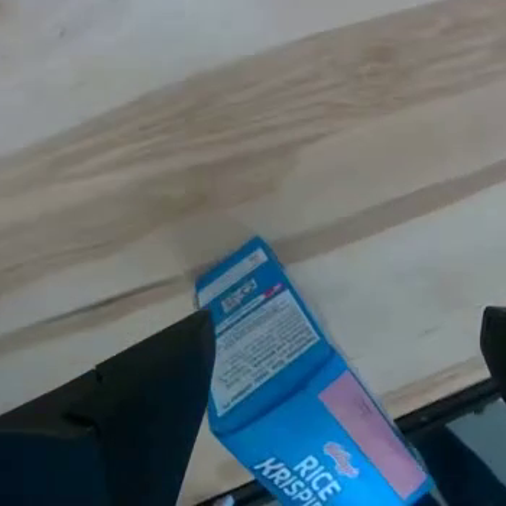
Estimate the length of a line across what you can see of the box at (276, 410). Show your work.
Actual span ≈ 4.3 cm
Edges: (224, 447), (346, 362)
Span in pixels = √((346 - 224)² + (447 - 362)²) = 149 px
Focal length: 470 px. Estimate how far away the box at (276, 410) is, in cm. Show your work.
Distance from the camera = focal length × actual span / span in pixels = 470 × 4.3 / 149 = 13.6 cm
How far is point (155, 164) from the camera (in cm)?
21.5
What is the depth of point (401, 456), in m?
0.15
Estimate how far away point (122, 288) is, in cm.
23.3
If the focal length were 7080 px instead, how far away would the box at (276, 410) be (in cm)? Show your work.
Distance from the camera = focal length × actual span / span in pixels = 7080 × 4.3 / 149 = 204.3 cm
